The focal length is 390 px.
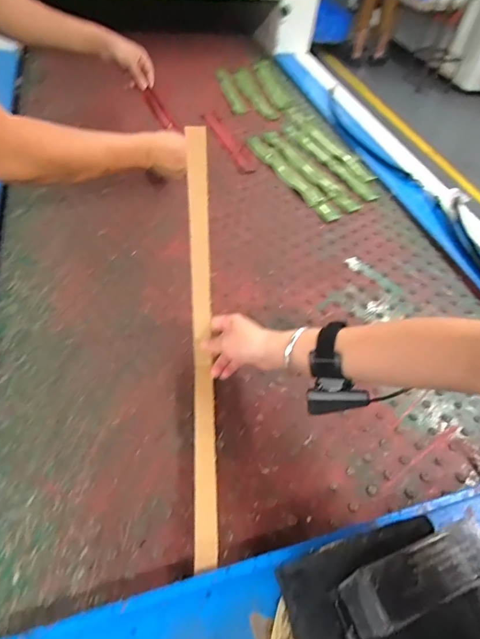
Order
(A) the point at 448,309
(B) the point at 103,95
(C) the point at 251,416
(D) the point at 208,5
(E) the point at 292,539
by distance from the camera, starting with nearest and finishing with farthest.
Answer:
(E) the point at 292,539 < (C) the point at 251,416 < (A) the point at 448,309 < (B) the point at 103,95 < (D) the point at 208,5

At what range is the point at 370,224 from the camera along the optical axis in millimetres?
810

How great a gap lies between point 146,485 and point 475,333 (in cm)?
37.4

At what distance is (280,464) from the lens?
1.524 ft

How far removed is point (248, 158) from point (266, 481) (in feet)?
2.447

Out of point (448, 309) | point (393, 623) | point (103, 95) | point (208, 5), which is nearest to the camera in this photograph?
point (393, 623)

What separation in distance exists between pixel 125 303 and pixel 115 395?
157mm

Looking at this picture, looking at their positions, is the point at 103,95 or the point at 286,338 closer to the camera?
the point at 286,338

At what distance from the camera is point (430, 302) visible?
0.675m

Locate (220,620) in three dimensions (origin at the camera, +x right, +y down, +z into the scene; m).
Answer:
(-0.018, 0.275, 0.351)

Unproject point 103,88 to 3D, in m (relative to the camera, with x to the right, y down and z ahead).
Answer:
(-0.322, -0.542, 0.920)

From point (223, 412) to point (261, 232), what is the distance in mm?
380

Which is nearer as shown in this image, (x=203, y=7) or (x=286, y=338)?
(x=286, y=338)

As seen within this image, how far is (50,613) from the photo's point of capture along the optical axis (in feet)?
1.181

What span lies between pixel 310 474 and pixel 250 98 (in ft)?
3.632

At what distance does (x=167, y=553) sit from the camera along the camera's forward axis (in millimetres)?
399

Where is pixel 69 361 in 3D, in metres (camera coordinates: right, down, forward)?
(-0.231, 0.057, 0.526)

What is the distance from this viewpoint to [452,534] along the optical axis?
0.341 m

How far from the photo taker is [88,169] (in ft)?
1.897

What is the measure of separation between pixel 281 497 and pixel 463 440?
270 millimetres

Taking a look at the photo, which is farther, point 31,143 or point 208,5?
point 208,5

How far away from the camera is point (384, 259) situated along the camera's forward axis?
2.467 ft

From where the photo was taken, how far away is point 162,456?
0.459 metres
